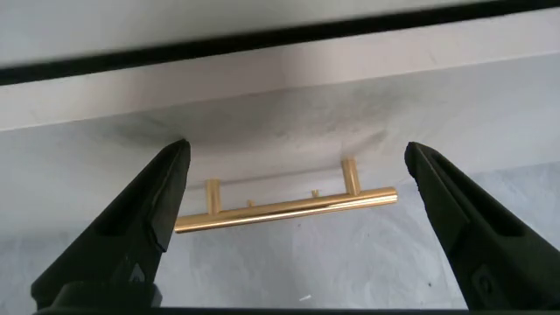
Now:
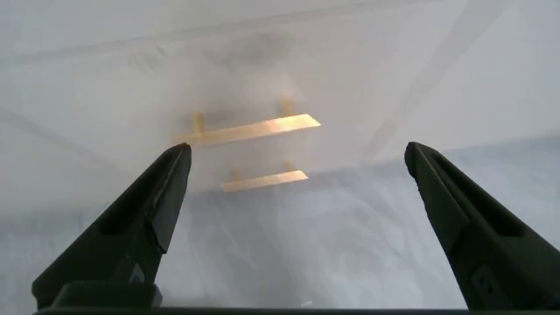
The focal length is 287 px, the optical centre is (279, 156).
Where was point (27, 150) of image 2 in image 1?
out of view
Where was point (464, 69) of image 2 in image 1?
out of view
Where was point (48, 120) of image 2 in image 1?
out of view
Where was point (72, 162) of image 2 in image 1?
[24, 209]
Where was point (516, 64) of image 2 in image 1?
out of view
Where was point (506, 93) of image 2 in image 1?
out of view
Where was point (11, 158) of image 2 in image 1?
out of view
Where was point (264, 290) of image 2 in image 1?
out of view
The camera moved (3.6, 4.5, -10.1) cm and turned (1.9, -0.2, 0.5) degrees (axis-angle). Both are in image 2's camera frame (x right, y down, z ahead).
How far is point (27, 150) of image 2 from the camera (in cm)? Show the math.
In image 1: out of view, so can't triangulate
Depth by eye ≈ 28.7 cm
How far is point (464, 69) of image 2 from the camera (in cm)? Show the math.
In image 1: out of view, so can't triangulate
Depth by eye ≈ 32.9 cm
